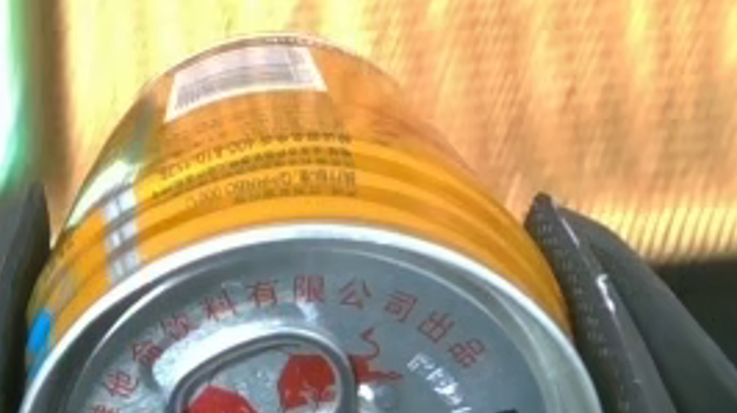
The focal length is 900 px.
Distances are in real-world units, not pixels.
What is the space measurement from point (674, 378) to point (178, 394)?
0.06m

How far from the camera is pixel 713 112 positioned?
29.4 cm

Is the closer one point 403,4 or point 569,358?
point 569,358

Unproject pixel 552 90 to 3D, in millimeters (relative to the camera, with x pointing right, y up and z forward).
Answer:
(55, 35, 294)

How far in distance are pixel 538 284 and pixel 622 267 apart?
1.9 cm

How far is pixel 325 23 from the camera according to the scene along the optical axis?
0.959 feet

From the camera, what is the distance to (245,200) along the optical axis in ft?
0.32

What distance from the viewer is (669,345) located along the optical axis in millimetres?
111

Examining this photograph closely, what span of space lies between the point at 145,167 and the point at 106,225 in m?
0.01

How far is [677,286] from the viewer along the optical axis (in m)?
0.29

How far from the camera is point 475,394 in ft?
0.34

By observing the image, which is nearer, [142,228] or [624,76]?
[142,228]

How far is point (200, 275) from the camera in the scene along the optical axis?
94 millimetres

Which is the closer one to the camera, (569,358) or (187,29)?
(569,358)

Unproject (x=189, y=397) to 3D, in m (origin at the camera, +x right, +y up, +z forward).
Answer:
(-0.020, -0.021, 0.096)

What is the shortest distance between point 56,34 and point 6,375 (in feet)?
0.70

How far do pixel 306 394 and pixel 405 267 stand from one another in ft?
0.06

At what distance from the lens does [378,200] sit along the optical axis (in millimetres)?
101

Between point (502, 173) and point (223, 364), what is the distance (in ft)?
0.68

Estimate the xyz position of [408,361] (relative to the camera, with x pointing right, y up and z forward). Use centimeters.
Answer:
(0.4, -1.7, 10.1)

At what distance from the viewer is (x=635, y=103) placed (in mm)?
294
